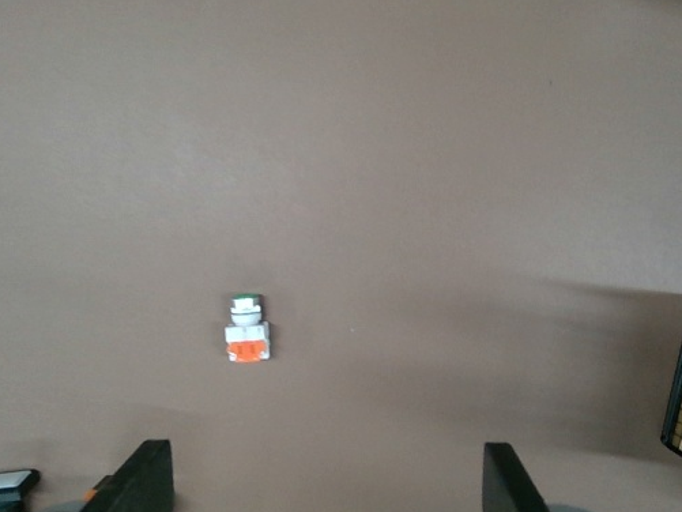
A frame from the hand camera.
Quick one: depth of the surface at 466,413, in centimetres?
52.9 centimetres
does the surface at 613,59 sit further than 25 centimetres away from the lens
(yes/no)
Yes
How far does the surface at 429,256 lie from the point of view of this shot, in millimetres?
524 millimetres
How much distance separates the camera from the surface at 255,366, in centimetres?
53.1 centimetres
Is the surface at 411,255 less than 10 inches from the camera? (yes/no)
No
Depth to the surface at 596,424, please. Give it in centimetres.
52.7 centimetres
